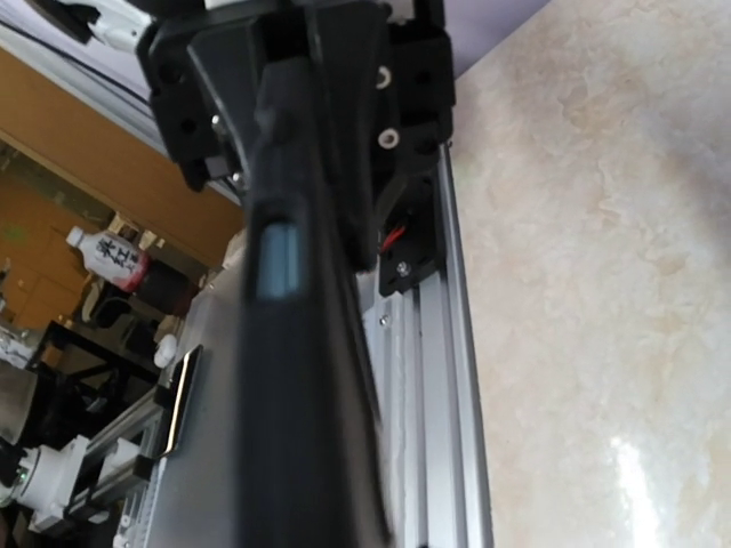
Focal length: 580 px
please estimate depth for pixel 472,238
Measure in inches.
18.1 inches
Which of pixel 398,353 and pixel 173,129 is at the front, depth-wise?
pixel 173,129
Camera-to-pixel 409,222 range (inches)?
20.6 inches
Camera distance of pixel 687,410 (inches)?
10.0 inches
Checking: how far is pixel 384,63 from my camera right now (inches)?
6.3 inches
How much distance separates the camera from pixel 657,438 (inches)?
10.1 inches
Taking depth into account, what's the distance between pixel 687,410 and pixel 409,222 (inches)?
12.3 inches
